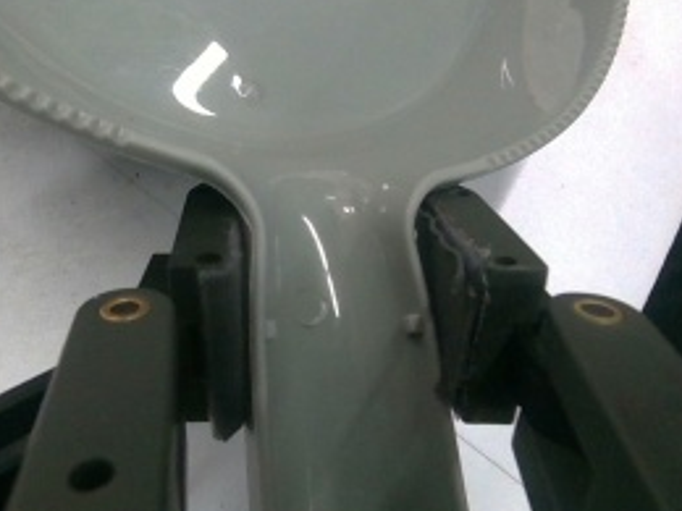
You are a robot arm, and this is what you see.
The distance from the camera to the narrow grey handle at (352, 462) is 8.3 cm.
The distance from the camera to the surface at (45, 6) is 10.7 cm.
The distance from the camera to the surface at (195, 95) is 12.1 cm.
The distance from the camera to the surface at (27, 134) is 11.7 cm.
